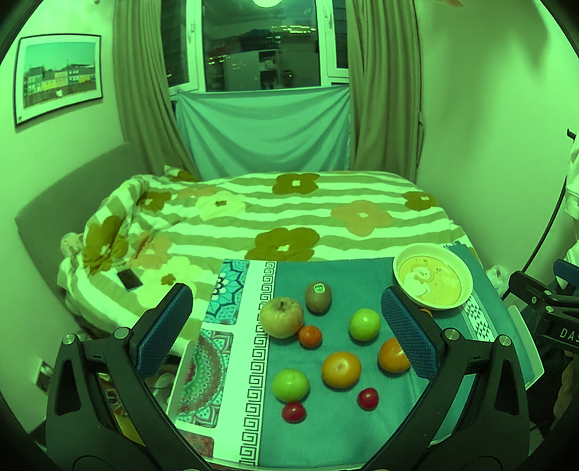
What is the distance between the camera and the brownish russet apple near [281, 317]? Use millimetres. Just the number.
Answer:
322
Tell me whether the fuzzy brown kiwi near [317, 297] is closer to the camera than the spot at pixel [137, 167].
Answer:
Yes.
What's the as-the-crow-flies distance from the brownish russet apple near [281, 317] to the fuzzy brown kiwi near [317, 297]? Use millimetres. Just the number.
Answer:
89
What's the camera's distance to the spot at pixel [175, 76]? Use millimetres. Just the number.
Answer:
1277
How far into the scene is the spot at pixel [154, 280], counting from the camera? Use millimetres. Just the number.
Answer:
708
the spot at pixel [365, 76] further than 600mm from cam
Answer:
Yes.
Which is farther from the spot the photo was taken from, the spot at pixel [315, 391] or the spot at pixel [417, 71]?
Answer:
spot at pixel [417, 71]
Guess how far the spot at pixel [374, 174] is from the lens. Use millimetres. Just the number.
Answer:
1353
